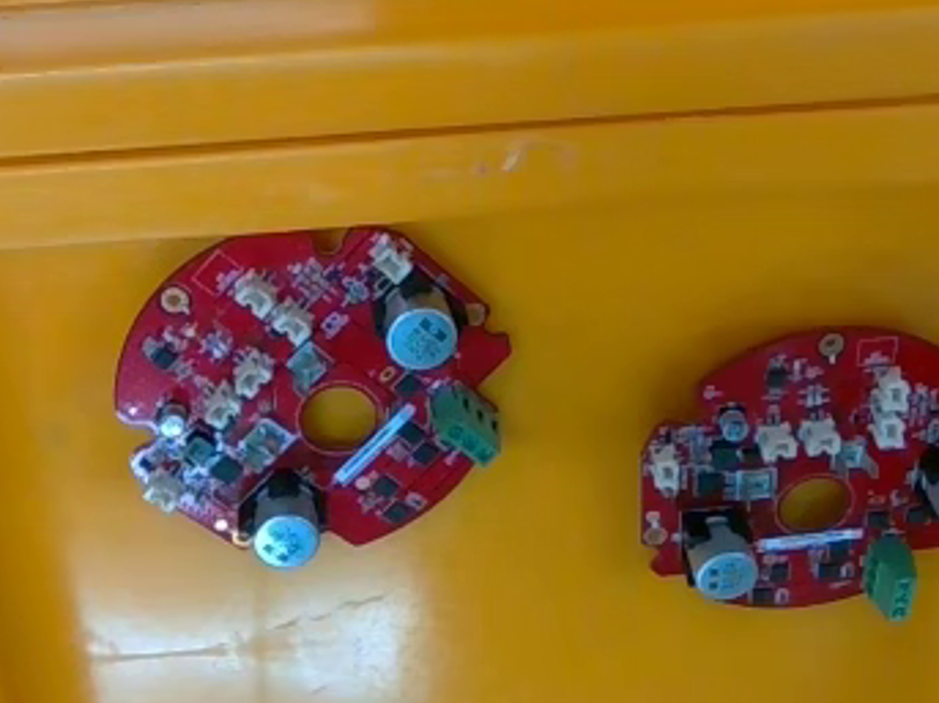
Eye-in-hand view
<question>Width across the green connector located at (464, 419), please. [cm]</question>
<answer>1.9 cm.</answer>
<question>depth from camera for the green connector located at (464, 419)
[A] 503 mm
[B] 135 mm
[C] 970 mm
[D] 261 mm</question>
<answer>[D]</answer>
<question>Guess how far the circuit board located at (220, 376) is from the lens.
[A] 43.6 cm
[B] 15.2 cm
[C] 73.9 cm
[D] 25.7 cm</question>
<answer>[D]</answer>
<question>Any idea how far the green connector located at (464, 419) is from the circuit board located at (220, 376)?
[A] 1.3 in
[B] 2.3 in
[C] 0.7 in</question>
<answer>[B]</answer>
